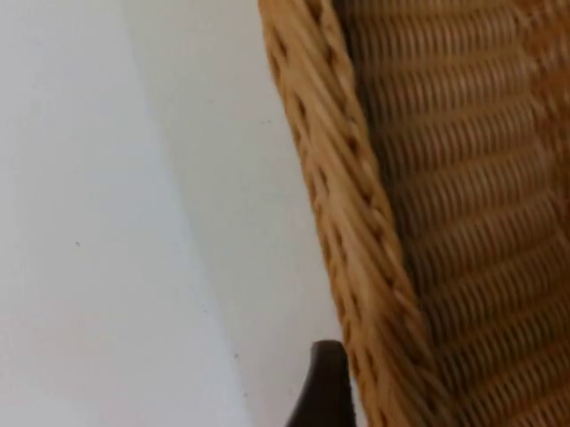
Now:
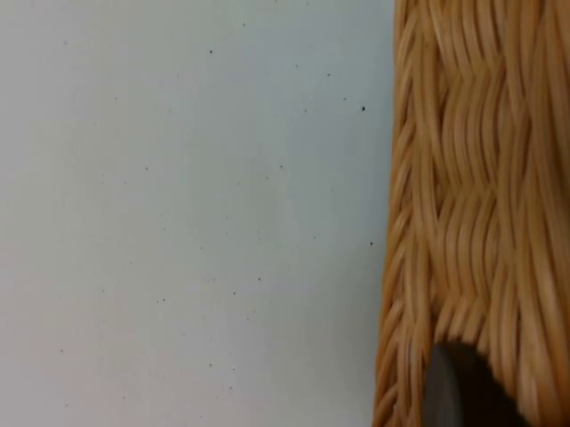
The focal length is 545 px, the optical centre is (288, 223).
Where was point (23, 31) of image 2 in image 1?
out of view
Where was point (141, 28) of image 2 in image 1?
out of view
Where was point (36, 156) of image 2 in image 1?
out of view
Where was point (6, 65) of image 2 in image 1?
out of view
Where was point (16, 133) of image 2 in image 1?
out of view
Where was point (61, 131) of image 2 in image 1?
out of view
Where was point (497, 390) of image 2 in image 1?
on the gripper
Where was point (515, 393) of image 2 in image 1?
on the gripper
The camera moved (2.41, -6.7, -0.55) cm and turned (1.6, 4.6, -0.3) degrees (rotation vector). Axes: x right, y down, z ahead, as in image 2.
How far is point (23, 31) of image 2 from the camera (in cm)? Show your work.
Same point in image 1: out of view, so can't triangulate
Estimated depth ≈ 20.5 cm
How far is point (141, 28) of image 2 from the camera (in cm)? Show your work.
Same point in image 1: out of view, so can't triangulate
Estimated depth ≈ 22.9 cm
